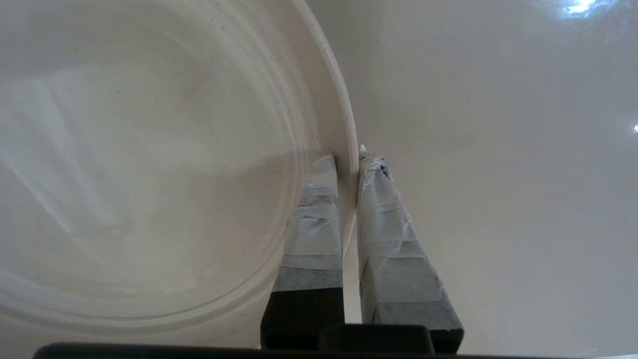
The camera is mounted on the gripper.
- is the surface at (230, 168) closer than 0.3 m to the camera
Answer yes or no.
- yes
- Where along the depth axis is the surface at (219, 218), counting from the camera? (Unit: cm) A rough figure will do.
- 20 cm
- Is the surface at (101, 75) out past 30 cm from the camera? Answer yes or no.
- no
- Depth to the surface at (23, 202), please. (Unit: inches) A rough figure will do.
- 7 in
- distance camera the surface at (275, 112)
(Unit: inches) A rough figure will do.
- 7 in
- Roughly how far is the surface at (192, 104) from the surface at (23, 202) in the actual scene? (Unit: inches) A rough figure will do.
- 4 in
